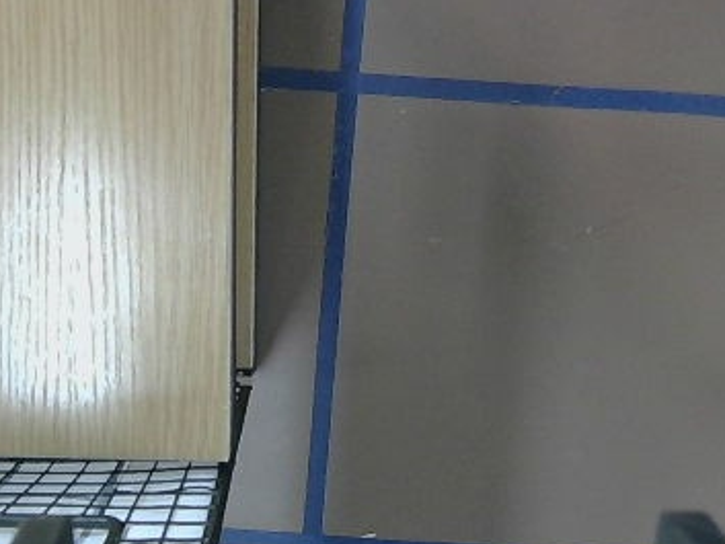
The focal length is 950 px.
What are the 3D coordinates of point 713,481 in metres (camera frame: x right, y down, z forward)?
(0.180, 0.108, 0.502)

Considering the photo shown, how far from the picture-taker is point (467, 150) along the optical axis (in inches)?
18.93

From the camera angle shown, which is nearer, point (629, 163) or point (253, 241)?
point (253, 241)

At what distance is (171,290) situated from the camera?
402mm

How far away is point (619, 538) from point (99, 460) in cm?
27.0

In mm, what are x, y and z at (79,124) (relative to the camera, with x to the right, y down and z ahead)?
(-117, -61, 387)

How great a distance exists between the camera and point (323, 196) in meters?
0.47

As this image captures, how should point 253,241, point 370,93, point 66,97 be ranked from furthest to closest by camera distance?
point 370,93
point 253,241
point 66,97

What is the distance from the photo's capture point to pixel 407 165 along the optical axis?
47.9cm

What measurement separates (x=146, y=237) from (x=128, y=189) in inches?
0.83

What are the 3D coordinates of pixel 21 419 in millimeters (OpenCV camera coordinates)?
(-148, 64, 400)

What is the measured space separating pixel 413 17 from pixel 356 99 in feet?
0.16

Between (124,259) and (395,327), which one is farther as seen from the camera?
(395,327)

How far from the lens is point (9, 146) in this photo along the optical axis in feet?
1.26

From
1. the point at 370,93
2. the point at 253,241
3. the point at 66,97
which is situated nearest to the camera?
the point at 66,97

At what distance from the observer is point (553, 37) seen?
48.0 centimetres

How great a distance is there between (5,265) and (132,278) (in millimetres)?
53

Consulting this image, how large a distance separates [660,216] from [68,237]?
289 mm

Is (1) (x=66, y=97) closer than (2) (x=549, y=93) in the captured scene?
Yes

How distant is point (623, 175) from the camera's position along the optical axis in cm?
48.7

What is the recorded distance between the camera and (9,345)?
39.4 cm

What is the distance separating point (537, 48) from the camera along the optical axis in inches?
18.88

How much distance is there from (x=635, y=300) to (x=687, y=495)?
0.347 ft
